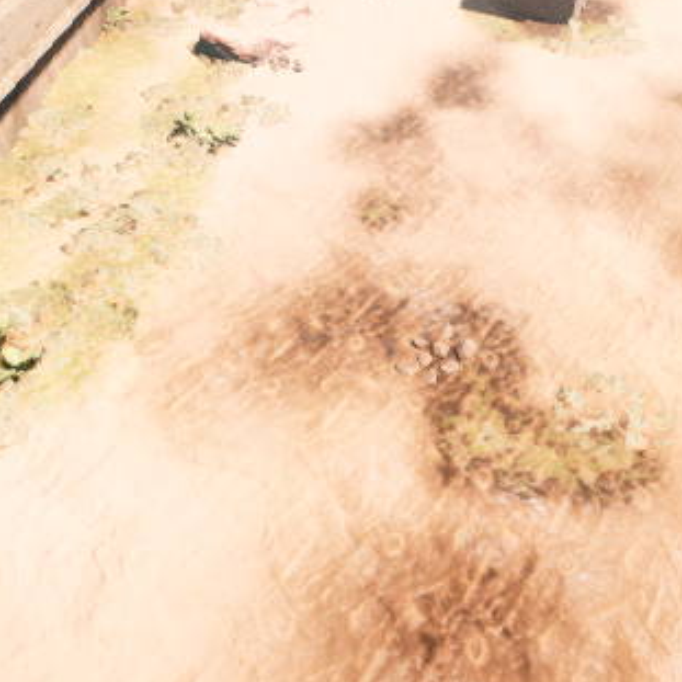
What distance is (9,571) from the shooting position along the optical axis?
604 cm

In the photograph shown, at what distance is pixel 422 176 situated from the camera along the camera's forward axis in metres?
9.69

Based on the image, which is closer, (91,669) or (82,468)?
(91,669)

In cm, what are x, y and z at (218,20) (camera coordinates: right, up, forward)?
(-236, 628, 1330)

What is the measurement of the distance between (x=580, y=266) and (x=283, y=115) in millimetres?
5232

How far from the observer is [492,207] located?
917 centimetres

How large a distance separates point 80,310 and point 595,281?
5704mm

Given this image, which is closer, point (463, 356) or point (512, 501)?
point (512, 501)

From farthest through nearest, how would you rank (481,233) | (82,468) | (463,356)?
(481,233) → (463,356) → (82,468)

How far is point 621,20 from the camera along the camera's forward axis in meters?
13.8

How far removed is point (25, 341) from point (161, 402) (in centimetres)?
165

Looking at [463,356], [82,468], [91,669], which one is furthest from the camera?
[463,356]

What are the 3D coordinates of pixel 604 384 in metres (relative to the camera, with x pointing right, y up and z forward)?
(2.72, -0.42, 7.04)

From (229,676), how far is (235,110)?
26.3 ft

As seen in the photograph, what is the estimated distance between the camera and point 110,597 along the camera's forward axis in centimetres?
588

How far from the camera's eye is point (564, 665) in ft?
17.5

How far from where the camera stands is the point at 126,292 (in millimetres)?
8071

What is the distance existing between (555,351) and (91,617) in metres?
4.68

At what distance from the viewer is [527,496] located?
20.5 feet

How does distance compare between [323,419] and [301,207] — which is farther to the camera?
[301,207]

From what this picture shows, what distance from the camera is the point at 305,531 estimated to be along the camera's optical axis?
6134 millimetres

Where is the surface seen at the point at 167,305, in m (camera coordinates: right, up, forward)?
(-1.79, 0.46, 7.94)

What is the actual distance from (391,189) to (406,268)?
1.67 meters
